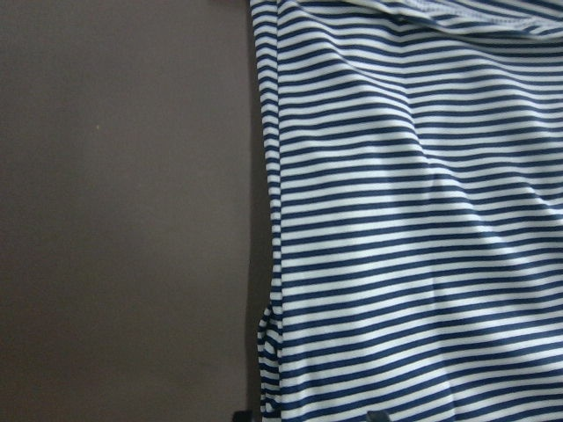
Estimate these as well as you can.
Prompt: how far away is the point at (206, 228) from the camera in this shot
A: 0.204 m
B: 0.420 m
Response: A

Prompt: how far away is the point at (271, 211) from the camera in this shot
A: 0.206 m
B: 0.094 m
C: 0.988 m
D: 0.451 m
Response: A

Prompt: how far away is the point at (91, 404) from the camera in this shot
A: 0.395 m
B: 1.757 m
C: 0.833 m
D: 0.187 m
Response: D

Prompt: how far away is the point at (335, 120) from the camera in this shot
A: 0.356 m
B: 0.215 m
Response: B

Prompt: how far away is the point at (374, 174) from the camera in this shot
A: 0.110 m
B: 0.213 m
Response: B

